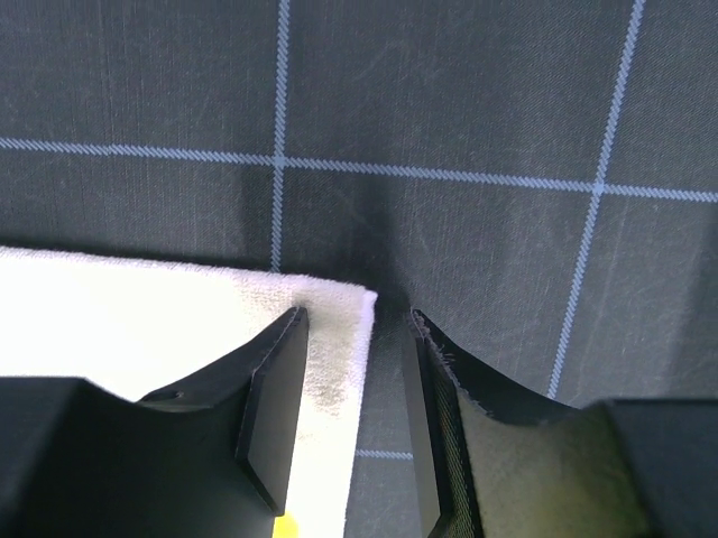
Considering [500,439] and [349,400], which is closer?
[500,439]

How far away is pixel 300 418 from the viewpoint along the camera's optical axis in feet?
0.529

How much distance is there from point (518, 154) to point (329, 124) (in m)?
0.061

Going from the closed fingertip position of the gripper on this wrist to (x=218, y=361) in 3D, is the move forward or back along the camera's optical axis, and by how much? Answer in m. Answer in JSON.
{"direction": "back", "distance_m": 0.055}

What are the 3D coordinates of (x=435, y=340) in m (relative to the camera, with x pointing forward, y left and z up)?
(0.113, -0.019, -0.018)

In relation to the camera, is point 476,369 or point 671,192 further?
point 671,192

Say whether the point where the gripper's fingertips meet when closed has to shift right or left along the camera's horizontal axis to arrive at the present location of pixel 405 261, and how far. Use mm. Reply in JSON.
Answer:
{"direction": "right", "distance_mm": 18}

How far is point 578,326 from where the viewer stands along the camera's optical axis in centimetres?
15.6

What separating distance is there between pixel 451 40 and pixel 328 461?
0.495ft

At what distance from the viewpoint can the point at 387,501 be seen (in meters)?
0.177

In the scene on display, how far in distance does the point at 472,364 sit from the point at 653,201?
97 mm

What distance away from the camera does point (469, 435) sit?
0.213 feet

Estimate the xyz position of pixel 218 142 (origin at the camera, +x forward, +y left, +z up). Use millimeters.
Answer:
(139, 45, 40)

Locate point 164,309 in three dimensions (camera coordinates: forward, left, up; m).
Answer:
(0.149, 0.067, -0.014)

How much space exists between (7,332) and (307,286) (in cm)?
10.6

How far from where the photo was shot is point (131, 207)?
0.145 metres

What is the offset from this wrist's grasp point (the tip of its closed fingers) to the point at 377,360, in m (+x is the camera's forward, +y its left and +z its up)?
(0.010, -0.009, -0.015)

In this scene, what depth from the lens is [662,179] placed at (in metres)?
0.142

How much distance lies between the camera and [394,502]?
0.177 metres

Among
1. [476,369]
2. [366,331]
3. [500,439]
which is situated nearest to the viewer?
[500,439]

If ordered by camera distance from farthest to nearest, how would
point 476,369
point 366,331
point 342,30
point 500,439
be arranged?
point 366,331, point 342,30, point 476,369, point 500,439

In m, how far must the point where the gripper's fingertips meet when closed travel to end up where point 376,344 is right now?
0.015

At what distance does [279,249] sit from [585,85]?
110 mm

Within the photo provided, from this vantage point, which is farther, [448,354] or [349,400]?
[349,400]

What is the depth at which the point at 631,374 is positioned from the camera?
161 mm

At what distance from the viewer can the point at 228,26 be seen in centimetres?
13.0

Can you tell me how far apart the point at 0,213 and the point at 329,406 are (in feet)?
0.425
